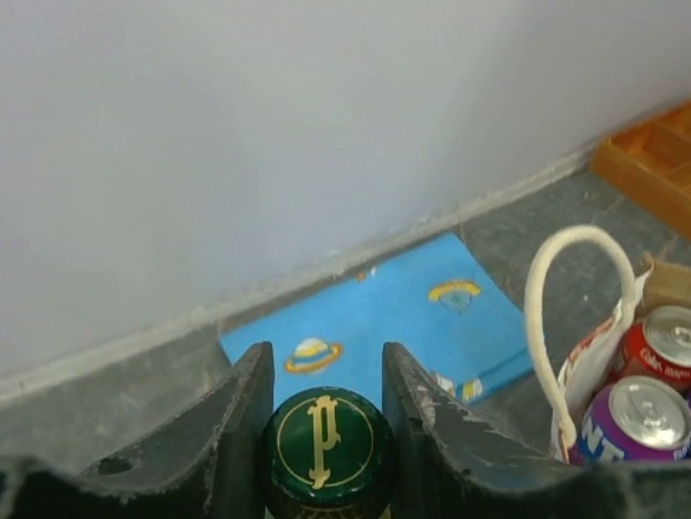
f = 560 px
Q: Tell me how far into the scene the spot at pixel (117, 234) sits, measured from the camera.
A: About 47.6 centimetres
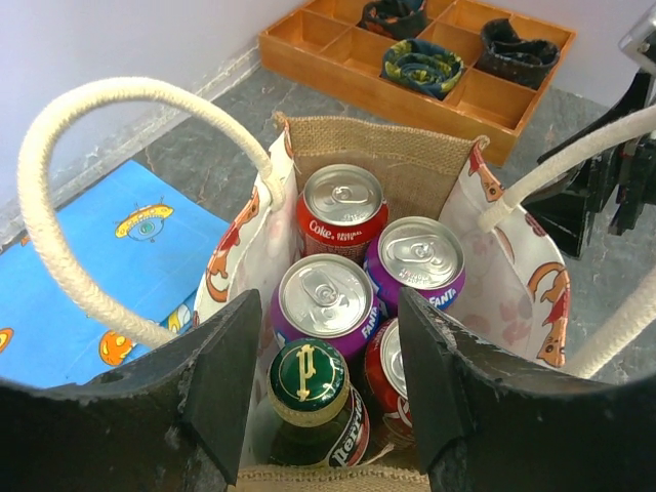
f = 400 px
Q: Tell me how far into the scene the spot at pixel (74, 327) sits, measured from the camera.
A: About 32.0 centimetres
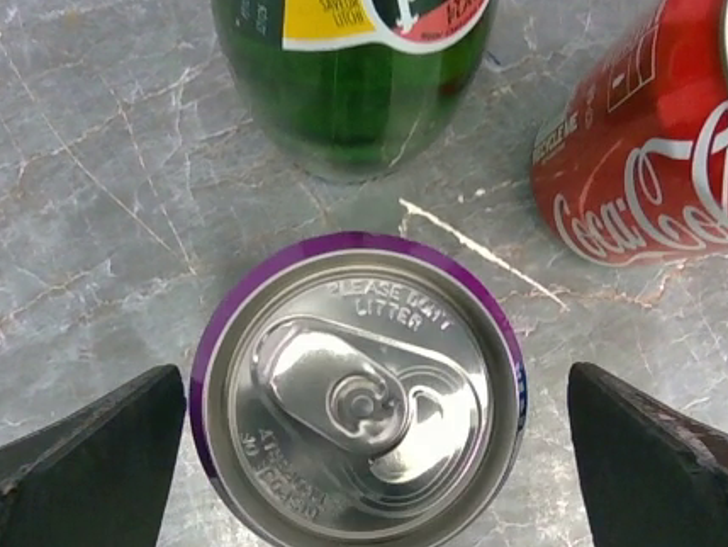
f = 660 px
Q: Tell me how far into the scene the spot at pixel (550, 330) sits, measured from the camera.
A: About 22.6 centimetres
